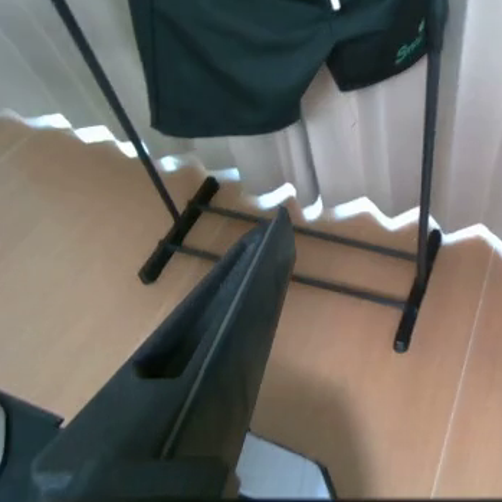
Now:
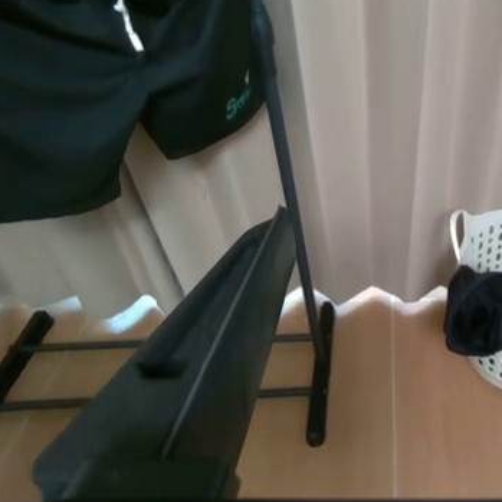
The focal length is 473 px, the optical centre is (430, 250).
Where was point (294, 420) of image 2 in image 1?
[386, 327]
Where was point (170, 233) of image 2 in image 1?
[321, 142]
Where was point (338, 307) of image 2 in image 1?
[446, 235]
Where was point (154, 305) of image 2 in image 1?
[293, 194]
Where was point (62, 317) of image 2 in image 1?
[225, 184]
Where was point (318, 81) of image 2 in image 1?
[481, 40]
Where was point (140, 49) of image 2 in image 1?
[336, 7]
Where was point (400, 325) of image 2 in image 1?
[496, 267]
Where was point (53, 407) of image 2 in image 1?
[212, 258]
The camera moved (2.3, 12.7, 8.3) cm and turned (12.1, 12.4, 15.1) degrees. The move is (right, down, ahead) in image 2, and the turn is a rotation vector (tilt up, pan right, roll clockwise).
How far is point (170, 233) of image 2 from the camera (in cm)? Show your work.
Same point in image 1: (321, 142)
Lens distortion: small
Without the rotation = (321, 142) rotated by (-12.1, -12.4, -15.1) degrees = (197, 286)
Parallax in y = 286 - 233 = 53 px
Pixels from centre = 286 - 250 = 36 px
Depth = (focal length * move down - pixels from centre * move ahead) / parallax = (473 * 12.7 - 36 * 8.3) / 53 = (6007.1 - 298.8) / 53 = 5708.3 / 53 = 107.7 cm
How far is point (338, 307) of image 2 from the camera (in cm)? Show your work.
Same point in image 1: (446, 235)
Lens distortion: small
Without the rotation = (446, 235) rotated by (-12.1, -12.4, -15.1) degrees = (352, 346)
Parallax in y = 346 - 307 = 39 px
Pixels from centre = 346 - 250 = 96 px
Depth = (focal length * move down - pixels from centre * move ahead) / parallax = (473 * 12.7 - 96 * 8.3) / 39 = (6007.1 - 796.8) / 39 = 5210.3 / 39 = 133.6 cm
